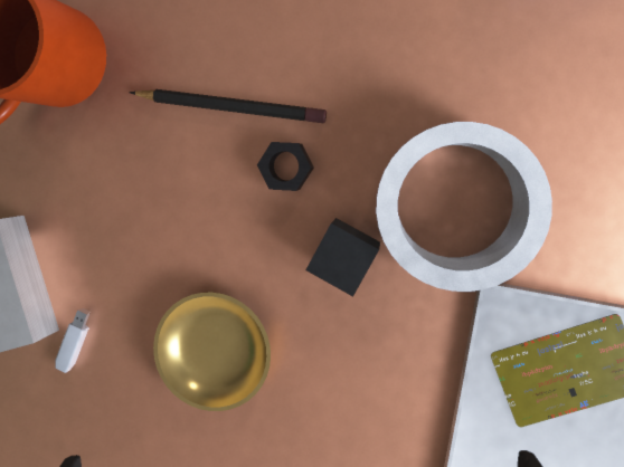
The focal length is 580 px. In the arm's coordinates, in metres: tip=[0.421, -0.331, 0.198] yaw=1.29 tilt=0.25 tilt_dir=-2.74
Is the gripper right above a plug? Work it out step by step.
Plug: pixel (72, 342)
Spot straight below the gripper: (358, 272)
Gap right in the image ≈ -0.212 m
Gap up in the image ≈ -0.062 m
Image right, in the arm's axes = (cos(yaw), sin(yaw)) = (cos(1.29), sin(1.29)) = (0.277, 0.961)
Image up, in the arm's axes = (-sin(yaw), cos(yaw)) = (-0.961, 0.277)
Move = gap right * image right + gap up * image up = -0.212 * (0.277, 0.961) + (-0.062) * (-0.961, 0.277) = (0.001, -0.221) m
Goal = tip + move = (0.421, -0.331) + (0.001, -0.221) = (0.422, -0.552) m
Distance to move = sqrt(0.001^2 + (-0.221)^2) = 0.221 m
Lined up (within 0.02 m)? 0.221 >= 0.02, so no
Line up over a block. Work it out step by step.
Block: pixel (343, 257)
Spot straight below the gripper: (358, 272)
Gap right in the image ≈ -0.009 m
Gap up in the image ≈ 0.010 m
Image right, in the arm's axes = (cos(yaw), sin(yaw)) = (cos(1.29), sin(1.29)) = (0.277, 0.961)
Image up, in the arm's axes = (-sin(yaw), cos(yaw)) = (-0.961, 0.277)
Move = gap right * image right + gap up * image up = -0.009 * (0.277, 0.961) + 0.010 * (-0.961, 0.277) = (-0.012, -0.006) m
Goal = tip + move = (0.421, -0.331) + (-0.012, -0.006) = (0.409, -0.337) m
Distance to move = sqrt((-0.012)^2 + (-0.006)^2) = 0.013 m
Lined up to begin with (within 0.02 m)? 0.013 < 0.02, so yes
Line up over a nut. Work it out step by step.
Nut: pixel (270, 170)
Spot straight below the gripper: (358, 272)
Gap right in the image ≈ -0.060 m
Gap up in the image ≈ 0.065 m
Image right, in the arm's axes = (cos(yaw), sin(yaw)) = (cos(1.29), sin(1.29)) = (0.277, 0.961)
Image up, in the arm's axes = (-sin(yaw), cos(yaw)) = (-0.961, 0.277)
Move = gap right * image right + gap up * image up = -0.060 * (0.277, 0.961) + 0.065 * (-0.961, 0.277) = (-0.079, -0.040) m
Goal = tip + move = (0.421, -0.331) + (-0.079, -0.040) = (0.342, -0.371) m
Distance to move = sqrt((-0.079)^2 + (-0.040)^2) = 0.089 m
Lined up to begin with (within 0.02 m)? 0.089 >= 0.02, so no
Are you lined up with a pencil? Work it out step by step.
Pencil: pixel (234, 105)
Spot straight below the gripper: (358, 272)
Gap right in the image ≈ -0.087 m
Gap up in the image ≈ 0.109 m
Image right, in the arm's axes = (cos(yaw), sin(yaw)) = (cos(1.29), sin(1.29)) = (0.277, 0.961)
Image up, in the arm's axes = (-sin(yaw), cos(yaw)) = (-0.961, 0.277)
Move = gap right * image right + gap up * image up = -0.087 * (0.277, 0.961) + 0.109 * (-0.961, 0.277) = (-0.129, -0.053) m
Goal = tip + move = (0.421, -0.331) + (-0.129, -0.053) = (0.292, -0.384) m
Distance to move = sqrt((-0.129)^2 + (-0.053)^2) = 0.139 m
Lined up (within 0.02 m)? 0.139 >= 0.02, so no
